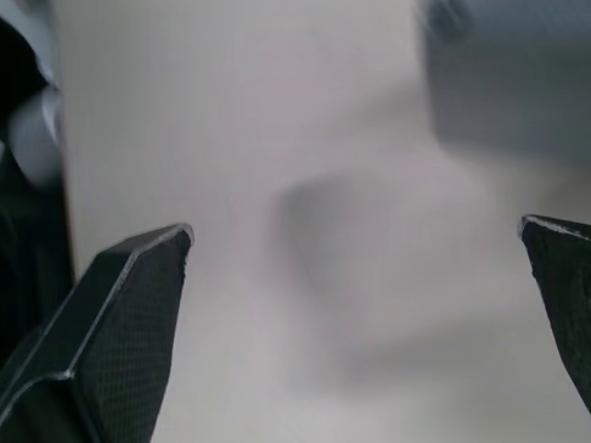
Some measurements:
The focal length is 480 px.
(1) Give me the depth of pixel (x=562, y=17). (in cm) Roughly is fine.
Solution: 8cm
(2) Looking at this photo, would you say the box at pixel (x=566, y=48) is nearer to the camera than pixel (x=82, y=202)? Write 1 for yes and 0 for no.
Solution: 1
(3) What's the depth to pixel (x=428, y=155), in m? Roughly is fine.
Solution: 0.13m
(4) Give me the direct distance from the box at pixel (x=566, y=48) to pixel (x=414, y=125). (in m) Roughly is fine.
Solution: 0.06m
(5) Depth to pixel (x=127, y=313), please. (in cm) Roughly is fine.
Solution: 7cm
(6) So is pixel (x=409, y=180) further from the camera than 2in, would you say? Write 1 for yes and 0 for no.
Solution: 1
